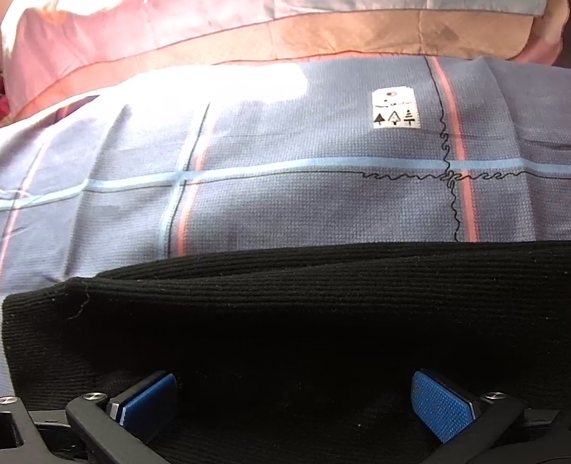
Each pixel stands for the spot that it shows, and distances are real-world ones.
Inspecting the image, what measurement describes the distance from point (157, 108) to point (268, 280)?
7.24 inches

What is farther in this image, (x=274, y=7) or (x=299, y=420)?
(x=274, y=7)

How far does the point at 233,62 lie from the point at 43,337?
57.0cm

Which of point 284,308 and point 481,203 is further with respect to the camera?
point 481,203

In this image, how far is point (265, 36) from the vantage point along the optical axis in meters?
0.594

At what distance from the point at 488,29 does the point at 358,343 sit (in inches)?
23.85

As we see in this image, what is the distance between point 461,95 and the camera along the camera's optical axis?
214 mm

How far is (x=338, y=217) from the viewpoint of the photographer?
197 mm

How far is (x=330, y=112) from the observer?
9.13 inches

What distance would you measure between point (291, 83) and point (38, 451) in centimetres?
24.9

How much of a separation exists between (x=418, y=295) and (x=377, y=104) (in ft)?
0.445

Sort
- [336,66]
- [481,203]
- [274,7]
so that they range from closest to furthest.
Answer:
1. [481,203]
2. [336,66]
3. [274,7]

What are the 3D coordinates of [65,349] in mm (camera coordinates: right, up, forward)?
(-111, -56, 173)

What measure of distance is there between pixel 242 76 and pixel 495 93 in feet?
0.567

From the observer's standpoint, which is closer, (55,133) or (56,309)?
(56,309)

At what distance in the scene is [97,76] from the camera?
673mm

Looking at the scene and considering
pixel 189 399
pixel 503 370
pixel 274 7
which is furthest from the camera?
pixel 274 7

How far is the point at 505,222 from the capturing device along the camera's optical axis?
0.576ft

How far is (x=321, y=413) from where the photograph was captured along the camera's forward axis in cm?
14.8

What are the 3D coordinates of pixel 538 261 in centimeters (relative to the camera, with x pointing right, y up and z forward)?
(9.9, -0.9, 13.4)

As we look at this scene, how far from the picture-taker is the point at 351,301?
0.136m

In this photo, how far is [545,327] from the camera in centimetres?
12.9

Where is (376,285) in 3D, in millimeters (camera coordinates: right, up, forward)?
(32, -18, 136)
